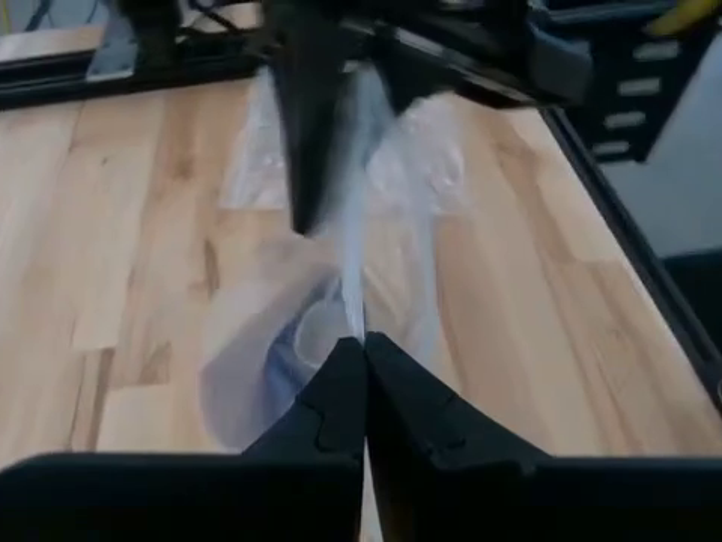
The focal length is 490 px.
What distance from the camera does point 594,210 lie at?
0.388 m

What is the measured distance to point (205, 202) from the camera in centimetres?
40.8

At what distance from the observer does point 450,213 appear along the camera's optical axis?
0.392 m

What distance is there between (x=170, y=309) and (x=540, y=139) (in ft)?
1.127

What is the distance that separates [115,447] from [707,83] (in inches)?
84.00

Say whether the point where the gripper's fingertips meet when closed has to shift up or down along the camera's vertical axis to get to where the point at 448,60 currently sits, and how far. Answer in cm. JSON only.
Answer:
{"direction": "up", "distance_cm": 9.6}

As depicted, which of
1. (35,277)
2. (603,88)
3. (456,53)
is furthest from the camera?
(603,88)

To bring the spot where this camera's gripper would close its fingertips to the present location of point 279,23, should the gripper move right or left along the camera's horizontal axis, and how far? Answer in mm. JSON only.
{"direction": "left", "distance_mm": 28}

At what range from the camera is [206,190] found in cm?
41.8

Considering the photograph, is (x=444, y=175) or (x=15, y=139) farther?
(x=15, y=139)

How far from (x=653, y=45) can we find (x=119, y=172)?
56.7cm

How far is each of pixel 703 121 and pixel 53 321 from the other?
1.931 metres

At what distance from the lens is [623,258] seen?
0.359 meters

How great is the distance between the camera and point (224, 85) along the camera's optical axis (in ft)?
1.701

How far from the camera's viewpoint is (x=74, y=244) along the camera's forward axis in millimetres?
382

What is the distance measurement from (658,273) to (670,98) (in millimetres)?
355

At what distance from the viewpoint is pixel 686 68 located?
570 mm

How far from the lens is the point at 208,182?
1.388ft

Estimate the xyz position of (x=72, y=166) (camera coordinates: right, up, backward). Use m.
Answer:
(-0.276, 0.100, -0.444)

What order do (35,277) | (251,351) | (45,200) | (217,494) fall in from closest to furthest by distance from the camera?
(217,494) → (251,351) → (35,277) → (45,200)

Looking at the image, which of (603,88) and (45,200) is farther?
(603,88)

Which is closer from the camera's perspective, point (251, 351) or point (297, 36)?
point (297, 36)

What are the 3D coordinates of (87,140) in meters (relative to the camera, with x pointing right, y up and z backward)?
(-0.275, 0.131, -0.468)

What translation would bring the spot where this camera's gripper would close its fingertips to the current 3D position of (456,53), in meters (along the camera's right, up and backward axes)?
(0.034, 0.099, -0.071)

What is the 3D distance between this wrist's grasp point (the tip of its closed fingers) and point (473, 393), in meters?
0.208

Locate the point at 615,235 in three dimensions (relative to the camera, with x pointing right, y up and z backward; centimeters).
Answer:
(18.5, 2.6, -37.2)
